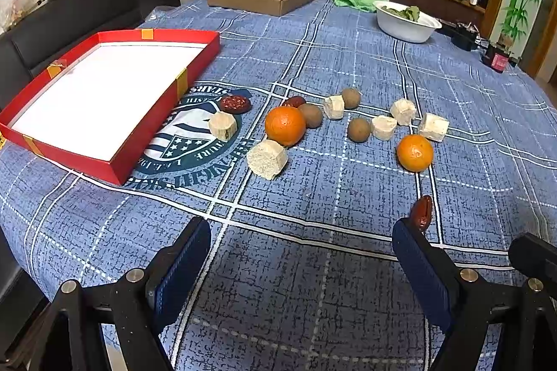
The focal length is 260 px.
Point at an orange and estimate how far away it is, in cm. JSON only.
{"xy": [285, 123], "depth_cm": 21.1}
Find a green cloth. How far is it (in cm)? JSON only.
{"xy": [362, 1], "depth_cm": 58.4}
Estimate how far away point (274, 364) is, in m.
0.10
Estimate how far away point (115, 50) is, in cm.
34.0
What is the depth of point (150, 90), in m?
0.27
